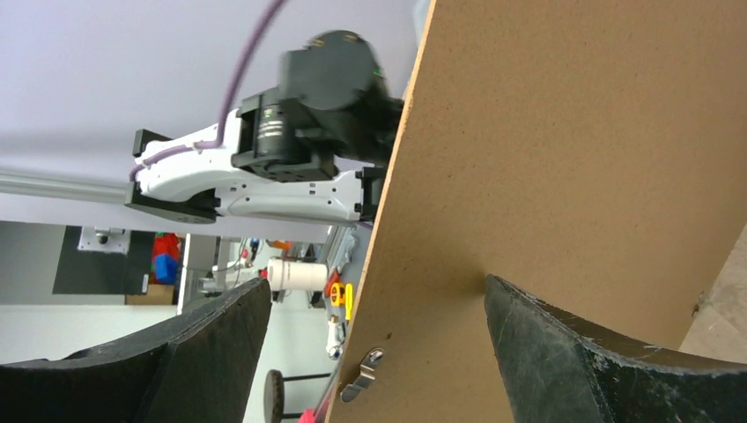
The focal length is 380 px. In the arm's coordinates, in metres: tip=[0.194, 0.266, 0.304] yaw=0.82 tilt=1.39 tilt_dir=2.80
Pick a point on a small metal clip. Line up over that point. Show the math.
Small metal clip: pixel (364, 379)
Going straight down, the gripper lands at: (611, 299)
Error right in the image ~ 0.002 m
Error up in the image ~ -0.034 m
Image right, in the arm's axes = (cos(yaw), sin(yaw)) = (cos(0.82), sin(0.82)) = (0.682, 0.731)
Image up, in the arm's axes = (-sin(yaw), cos(yaw)) = (-0.731, 0.682)
Move = error right * image right + error up * image up = 0.002 * (0.682, 0.731) + (-0.034) * (-0.731, 0.682) = (0.026, -0.022) m
New position = tip + move = (0.194, 0.266) + (0.026, -0.022) = (0.220, 0.244) m
Distance to move = sqrt(0.026**2 + (-0.022)**2) = 0.034 m
Lined up to begin with (within 0.02 m)? 0.034 >= 0.02, so no
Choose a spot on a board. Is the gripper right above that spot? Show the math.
Board: pixel (566, 185)
Going straight down, the gripper lands at: (611, 299)
Error right in the image ~ 0.035 m (measured in the arm's xy plane; from this camera angle, the point appears left of the landing spot)
Error up in the image ~ 0.042 m
Image right, in the arm's axes = (cos(yaw), sin(yaw)) = (cos(0.82), sin(0.82)) = (0.682, 0.731)
Image up, in the arm's axes = (-sin(yaw), cos(yaw)) = (-0.731, 0.682)
Move = error right * image right + error up * image up = 0.035 * (0.682, 0.731) + 0.042 * (-0.731, 0.682) = (-0.007, 0.054) m
New position = tip + move = (0.194, 0.266) + (-0.007, 0.054) = (0.187, 0.320) m
Distance to move = sqrt((-0.007)**2 + 0.054**2) = 0.054 m
Lined up (within 0.02 m)? 0.054 >= 0.02, so no
